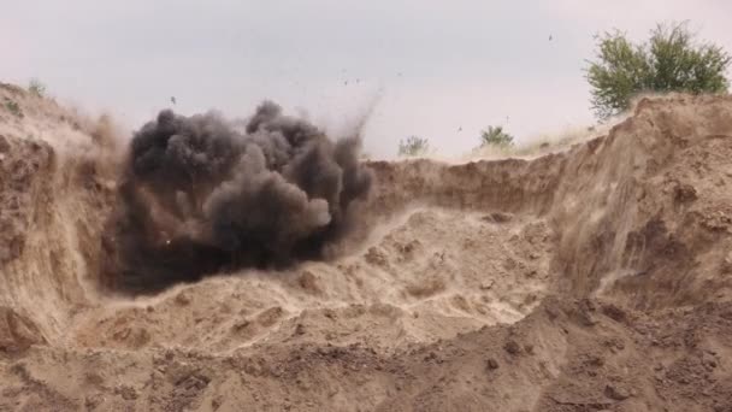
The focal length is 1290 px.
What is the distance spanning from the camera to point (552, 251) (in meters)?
20.9

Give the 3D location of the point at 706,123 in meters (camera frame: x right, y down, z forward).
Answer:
(4.98, -1.21, 18.83)

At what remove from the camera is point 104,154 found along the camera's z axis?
21.6 metres

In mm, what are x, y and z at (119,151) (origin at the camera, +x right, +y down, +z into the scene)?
(-4203, -935, 21953)

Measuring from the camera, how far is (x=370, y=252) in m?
22.0

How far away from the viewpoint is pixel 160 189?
2206 cm

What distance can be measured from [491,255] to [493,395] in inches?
285

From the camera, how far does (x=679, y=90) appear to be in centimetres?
2619

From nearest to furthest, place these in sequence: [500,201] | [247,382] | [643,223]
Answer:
[247,382] → [643,223] → [500,201]

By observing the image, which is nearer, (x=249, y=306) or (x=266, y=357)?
(x=266, y=357)

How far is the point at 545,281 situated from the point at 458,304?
6.05ft

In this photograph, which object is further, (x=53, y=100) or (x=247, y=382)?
(x=53, y=100)

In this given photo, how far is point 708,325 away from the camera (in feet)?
49.6

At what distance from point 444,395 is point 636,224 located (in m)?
4.98

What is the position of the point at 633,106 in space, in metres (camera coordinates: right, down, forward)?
(4.12, -1.53, 19.77)

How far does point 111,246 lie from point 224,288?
2439 millimetres

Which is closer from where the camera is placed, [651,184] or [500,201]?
[651,184]

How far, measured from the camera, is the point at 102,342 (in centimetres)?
1886

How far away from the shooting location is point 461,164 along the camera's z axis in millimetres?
23641

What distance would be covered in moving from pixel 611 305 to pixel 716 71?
12.7 metres

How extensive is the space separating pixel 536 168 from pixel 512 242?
167 cm

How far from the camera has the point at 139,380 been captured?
50.4ft

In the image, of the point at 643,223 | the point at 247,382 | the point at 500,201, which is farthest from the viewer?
the point at 500,201
